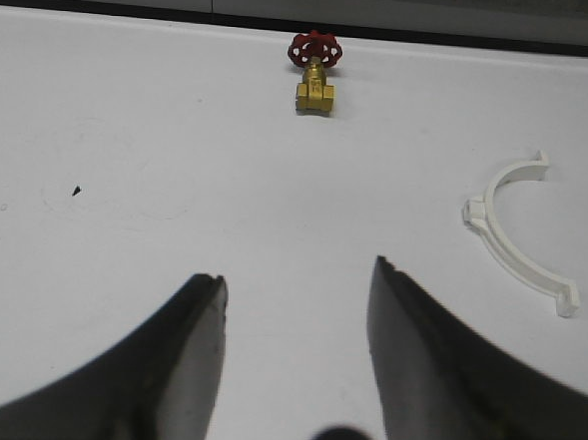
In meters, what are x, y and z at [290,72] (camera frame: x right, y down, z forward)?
(-0.004, -0.149, 0.485)

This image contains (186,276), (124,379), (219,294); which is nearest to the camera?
(124,379)

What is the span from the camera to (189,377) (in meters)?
0.087

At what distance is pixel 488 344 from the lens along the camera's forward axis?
0.084m

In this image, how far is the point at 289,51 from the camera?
0.469 metres

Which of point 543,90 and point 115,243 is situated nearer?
point 115,243

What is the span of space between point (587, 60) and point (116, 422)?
0.625 metres

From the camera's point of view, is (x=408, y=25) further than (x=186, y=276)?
Yes

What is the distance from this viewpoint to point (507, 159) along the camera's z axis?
0.446 metres

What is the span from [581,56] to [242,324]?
48.5 cm

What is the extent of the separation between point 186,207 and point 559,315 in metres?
0.291

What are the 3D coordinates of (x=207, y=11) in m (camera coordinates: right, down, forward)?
(-0.093, -0.222, 0.513)

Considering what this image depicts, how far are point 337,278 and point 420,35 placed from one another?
12.45 inches

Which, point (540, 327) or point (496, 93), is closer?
point (540, 327)

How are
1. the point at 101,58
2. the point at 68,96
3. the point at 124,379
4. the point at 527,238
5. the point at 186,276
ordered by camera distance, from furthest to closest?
the point at 101,58 → the point at 68,96 → the point at 527,238 → the point at 186,276 → the point at 124,379

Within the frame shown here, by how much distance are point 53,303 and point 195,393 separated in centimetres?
28.4

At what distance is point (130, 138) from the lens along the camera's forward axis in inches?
16.48

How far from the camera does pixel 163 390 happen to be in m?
0.074

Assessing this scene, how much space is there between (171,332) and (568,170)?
454 millimetres

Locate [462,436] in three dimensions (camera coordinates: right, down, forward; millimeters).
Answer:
(23, 30, 70)

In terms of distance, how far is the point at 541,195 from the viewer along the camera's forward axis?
427 mm

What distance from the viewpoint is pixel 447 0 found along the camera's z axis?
1.593ft

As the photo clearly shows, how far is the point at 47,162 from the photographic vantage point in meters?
0.396
